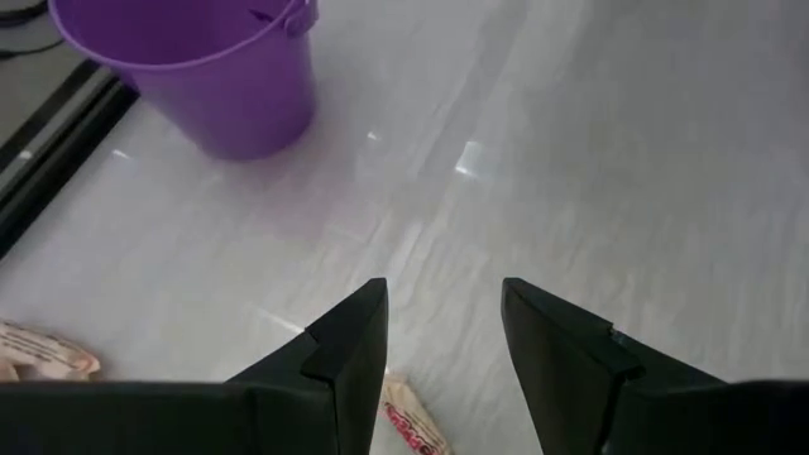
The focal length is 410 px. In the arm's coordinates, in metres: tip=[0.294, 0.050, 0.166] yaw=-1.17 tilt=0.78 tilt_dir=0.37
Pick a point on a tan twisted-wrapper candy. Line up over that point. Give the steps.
Tan twisted-wrapper candy: at (411, 425)
Going straight down, the gripper lands at: (417, 370)
Offset right in the image ≈ -0.004 m
Offset up in the image ≈ -0.032 m
Image right, in the arm's axes = (cos(yaw), sin(yaw)) = (cos(-1.17), sin(-1.17)) = (0.390, -0.921)
Image up, in the arm's axes = (-sin(yaw), cos(yaw)) = (0.921, 0.390)
Move = offset right · image right + offset up · image up = -0.004 · (0.390, -0.921) + (-0.032) · (0.921, 0.390) = (-0.031, -0.009) m
Goal = tip + move = (0.294, 0.050) + (-0.031, -0.009) = (0.263, 0.041) m
Distance to move = √((-0.031)² + (-0.009)²) = 0.032 m
Lined up before moving (within 0.02 m)? 0.032 ≥ 0.02, so no
